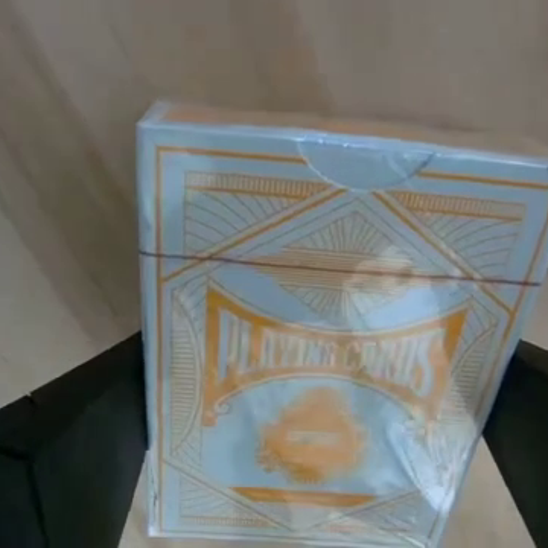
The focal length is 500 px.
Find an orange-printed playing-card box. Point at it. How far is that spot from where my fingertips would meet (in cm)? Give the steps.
Where the fingertips would meet: at (324, 356), depth ~ 10.9 cm
Orange-printed playing-card box: at (347, 238), depth ~ 7.6 cm
Ahead = object depth - fingertip depth = 7.6 - 10.9 = -3.3 cm
Right of the fingertips ~ 0.0 cm
Down from the fingertips ~ -2.4 cm
Distance = sqrt(ahead**2 + right**2 + down**2) = sqrt((-3.3)**2 + 0.0**2 + (-2.4)**2) = 4.1 cm
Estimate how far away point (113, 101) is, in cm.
9.1
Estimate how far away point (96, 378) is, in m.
0.080
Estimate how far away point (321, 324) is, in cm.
8.3
